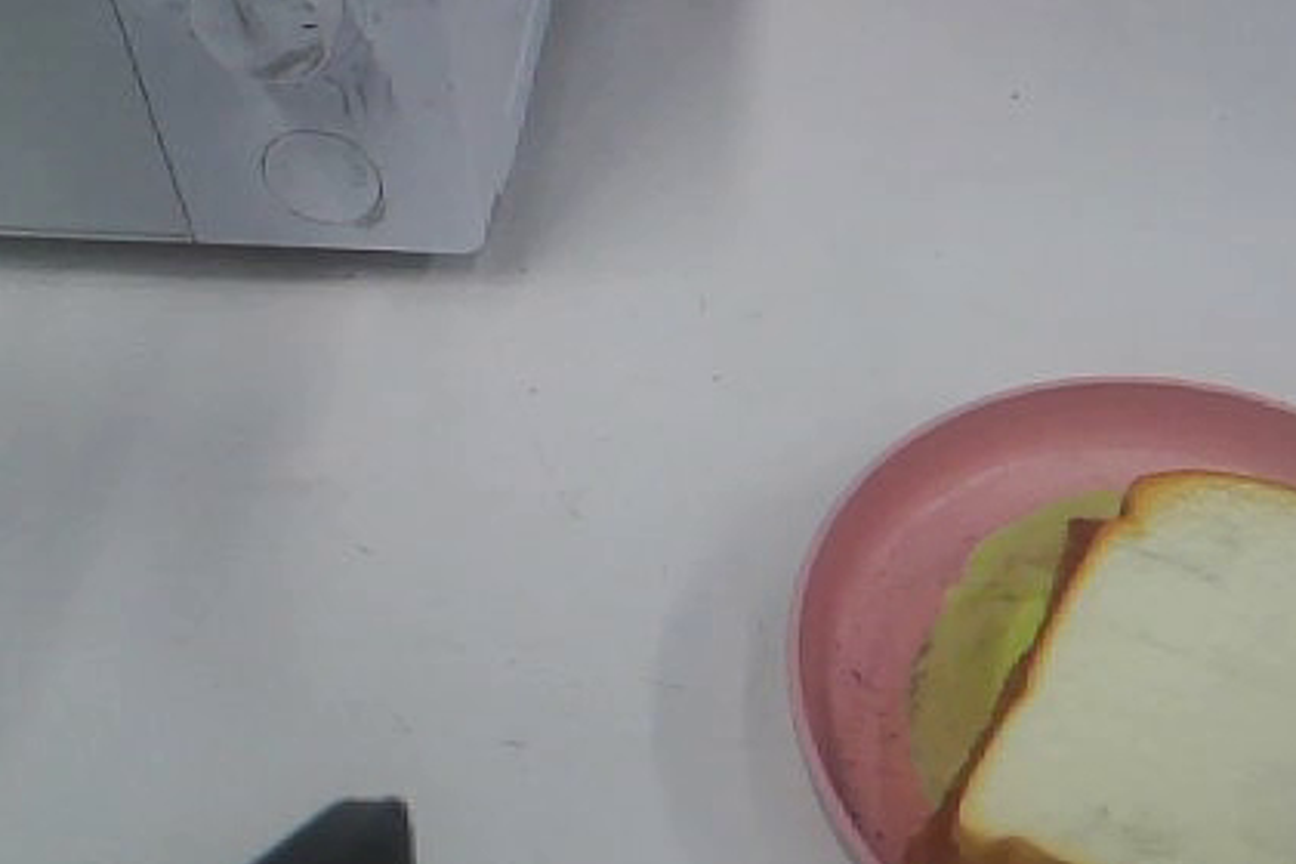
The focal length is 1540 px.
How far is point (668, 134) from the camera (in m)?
0.587
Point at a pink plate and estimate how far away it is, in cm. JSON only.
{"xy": [1022, 448], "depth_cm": 46.1}
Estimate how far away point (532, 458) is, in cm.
47.5
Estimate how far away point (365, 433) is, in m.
0.478
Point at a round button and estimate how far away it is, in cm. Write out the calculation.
Pixel: (322, 177)
Edges: (263, 177), (381, 177)
Size in pixels = 381 - 263 = 118 px
Physical size ≈ 3.6 cm
Depth = focal length × physical size / size in pixels = 1540 × 3.6 / 118 = 47.0 cm
